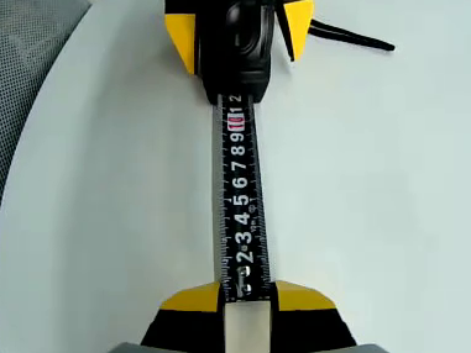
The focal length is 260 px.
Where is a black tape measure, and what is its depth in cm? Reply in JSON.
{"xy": [241, 215], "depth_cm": 13.2}
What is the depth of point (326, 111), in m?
0.18
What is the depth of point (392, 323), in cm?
11.3
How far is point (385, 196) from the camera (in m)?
0.15
